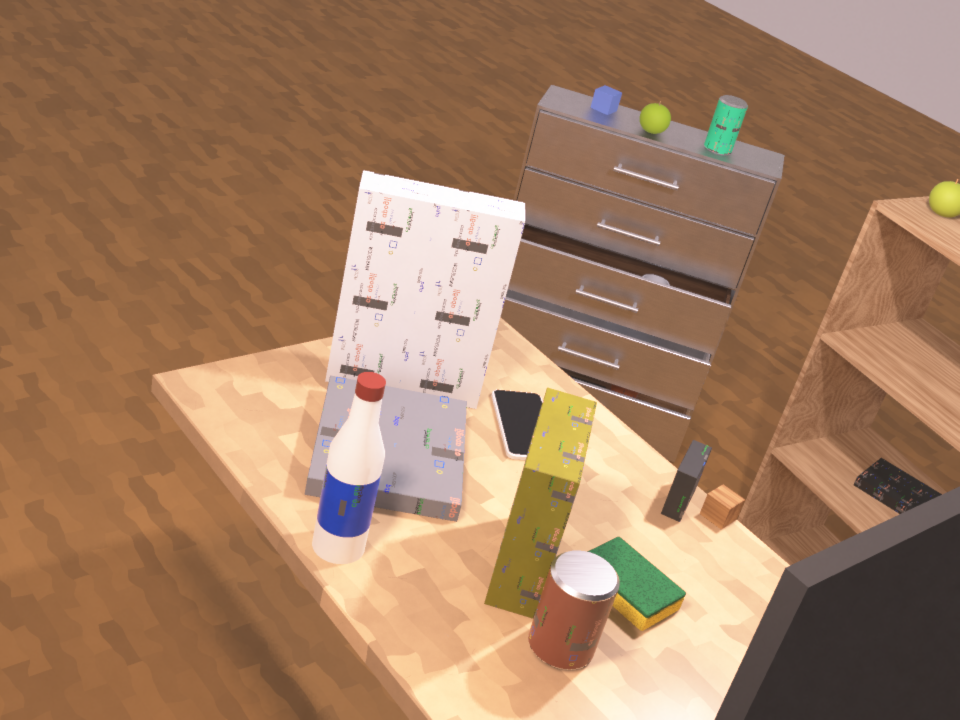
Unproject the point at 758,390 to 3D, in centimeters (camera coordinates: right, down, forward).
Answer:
(77.4, 8.5, 342.9)

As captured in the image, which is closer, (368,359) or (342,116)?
(368,359)

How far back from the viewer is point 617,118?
2868 millimetres

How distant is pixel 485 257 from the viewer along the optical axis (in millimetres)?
1553

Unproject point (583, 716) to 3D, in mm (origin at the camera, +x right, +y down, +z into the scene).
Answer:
(106, 365, 1264)

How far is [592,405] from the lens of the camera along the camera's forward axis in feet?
4.547

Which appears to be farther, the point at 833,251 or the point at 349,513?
the point at 833,251

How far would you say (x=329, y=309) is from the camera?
3.304m

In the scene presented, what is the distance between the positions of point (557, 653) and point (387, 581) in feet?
0.678

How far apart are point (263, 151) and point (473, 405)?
8.397ft

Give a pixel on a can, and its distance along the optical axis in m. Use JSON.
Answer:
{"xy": [573, 609], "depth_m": 1.262}

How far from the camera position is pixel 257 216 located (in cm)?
364.9

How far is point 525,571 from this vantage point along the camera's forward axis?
1.334m

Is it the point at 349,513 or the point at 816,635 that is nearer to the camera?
the point at 816,635

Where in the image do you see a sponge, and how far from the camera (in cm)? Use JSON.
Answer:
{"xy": [640, 585], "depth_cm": 140.9}

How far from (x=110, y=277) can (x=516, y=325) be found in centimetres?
107.8

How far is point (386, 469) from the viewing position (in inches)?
58.51

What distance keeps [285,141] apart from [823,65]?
3.275 metres

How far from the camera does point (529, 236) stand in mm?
3077
